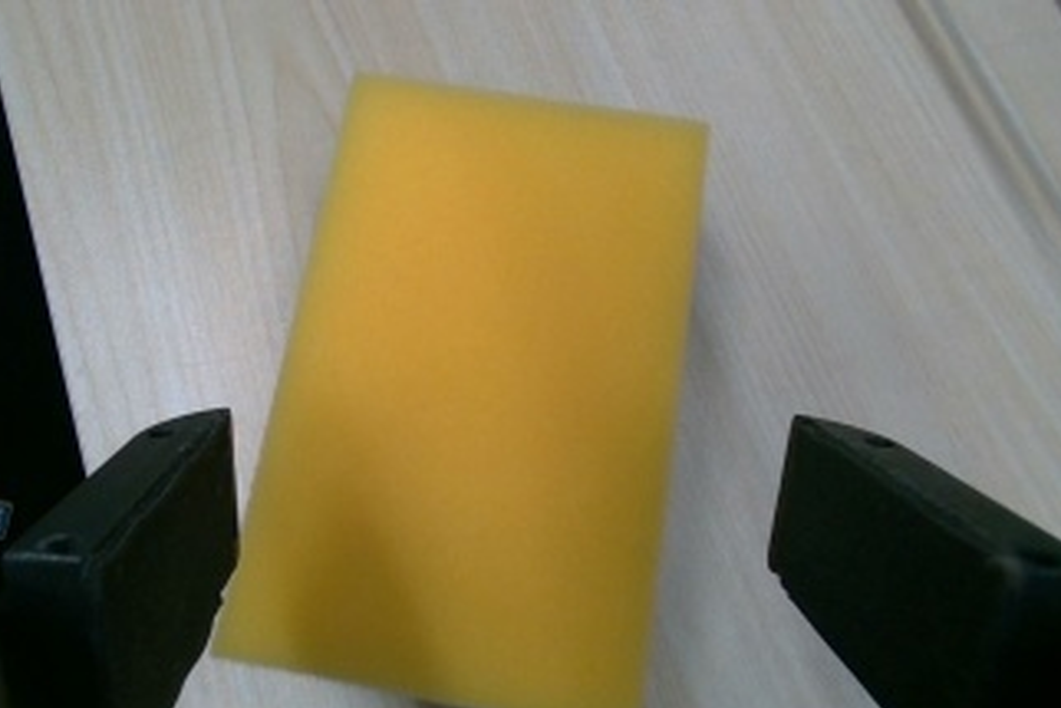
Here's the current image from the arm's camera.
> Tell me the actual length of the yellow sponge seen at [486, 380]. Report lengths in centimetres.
I make the yellow sponge seen at [486, 380] about 10.8 centimetres.
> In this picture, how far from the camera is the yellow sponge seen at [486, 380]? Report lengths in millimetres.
The yellow sponge seen at [486, 380] sits about 124 millimetres away.
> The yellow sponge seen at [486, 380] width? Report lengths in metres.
Something like 0.067 metres.
